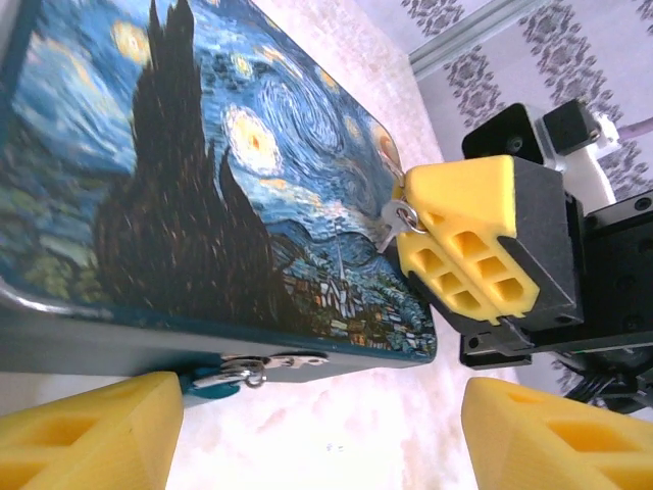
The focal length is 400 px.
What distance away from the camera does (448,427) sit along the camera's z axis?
1.091 ft

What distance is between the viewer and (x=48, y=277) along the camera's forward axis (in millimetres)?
65

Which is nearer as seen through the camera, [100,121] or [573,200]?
[100,121]

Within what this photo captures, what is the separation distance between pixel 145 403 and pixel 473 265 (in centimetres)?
11.4

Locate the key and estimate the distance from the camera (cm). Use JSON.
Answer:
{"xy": [397, 216], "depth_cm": 14.4}

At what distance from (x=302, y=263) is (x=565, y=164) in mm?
153

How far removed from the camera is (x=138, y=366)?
0.386 ft

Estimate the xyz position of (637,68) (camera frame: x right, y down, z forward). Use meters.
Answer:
(0.450, -0.254, 0.563)

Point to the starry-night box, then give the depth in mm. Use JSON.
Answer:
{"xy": [205, 185], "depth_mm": 100}

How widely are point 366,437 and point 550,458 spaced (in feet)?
0.652

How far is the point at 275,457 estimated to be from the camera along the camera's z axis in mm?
183

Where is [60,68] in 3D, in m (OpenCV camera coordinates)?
(-0.052, -0.036, 0.079)

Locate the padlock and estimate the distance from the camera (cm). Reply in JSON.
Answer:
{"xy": [216, 377], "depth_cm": 12.0}

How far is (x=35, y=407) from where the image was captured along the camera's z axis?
7.2cm

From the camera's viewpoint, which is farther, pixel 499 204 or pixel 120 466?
pixel 499 204

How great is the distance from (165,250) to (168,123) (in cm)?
3.3

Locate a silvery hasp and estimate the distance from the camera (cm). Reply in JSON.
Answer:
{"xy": [281, 362], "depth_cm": 12.4}

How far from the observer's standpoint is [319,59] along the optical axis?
37.9 cm

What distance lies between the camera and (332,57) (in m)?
0.405

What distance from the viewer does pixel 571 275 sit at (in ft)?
0.449

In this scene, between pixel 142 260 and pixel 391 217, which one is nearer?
pixel 142 260
